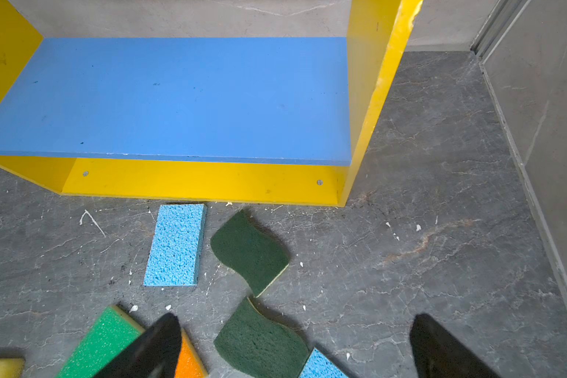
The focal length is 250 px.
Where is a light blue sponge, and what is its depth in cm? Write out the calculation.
Location: (173, 263)
Edges: (152, 242), (200, 248)
Apparent size = sqrt((200 - 152)**2 + (248 - 242)**2) = 48 px
Physical size ~ 7.8 cm
Depth = focal length * physical size / apparent size = 250 * 7.8 / 48 = 40.6 cm
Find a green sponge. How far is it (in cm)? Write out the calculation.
Location: (246, 250)
Edges: (222, 225), (275, 278)
Apparent size = sqrt((275 - 222)**2 + (278 - 225)**2) = 75 px
Physical size ~ 11.3 cm
Depth = focal length * physical size / apparent size = 250 * 11.3 / 75 = 37.7 cm
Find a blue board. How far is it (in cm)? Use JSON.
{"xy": [227, 100], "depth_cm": 33.1}
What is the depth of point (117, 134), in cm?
31.8
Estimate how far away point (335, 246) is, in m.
0.390
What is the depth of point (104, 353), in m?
0.328
